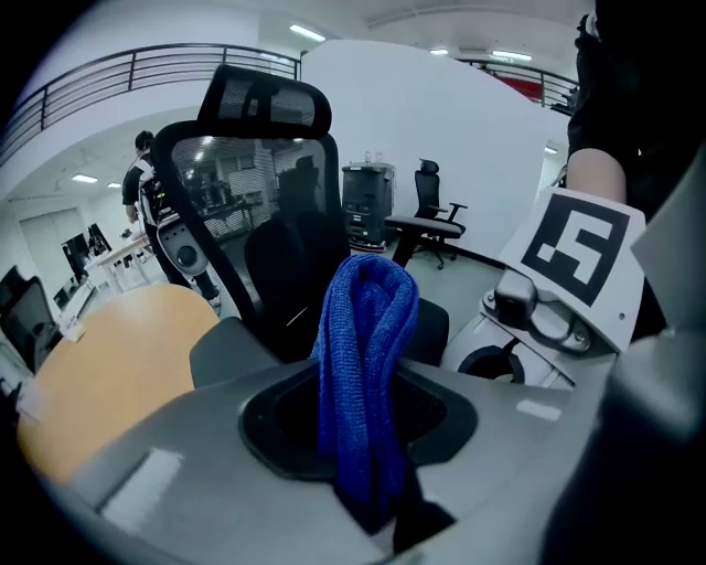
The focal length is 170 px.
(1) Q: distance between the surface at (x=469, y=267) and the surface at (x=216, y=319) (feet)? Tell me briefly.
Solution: Estimated: 7.6 ft.
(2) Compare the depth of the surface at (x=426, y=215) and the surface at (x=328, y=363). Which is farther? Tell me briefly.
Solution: Probably the surface at (x=426, y=215).
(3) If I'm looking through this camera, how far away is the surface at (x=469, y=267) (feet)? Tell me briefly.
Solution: The depth is 6.0 ft.
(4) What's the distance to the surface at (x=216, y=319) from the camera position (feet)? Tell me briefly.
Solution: The depth is 0.8 ft.
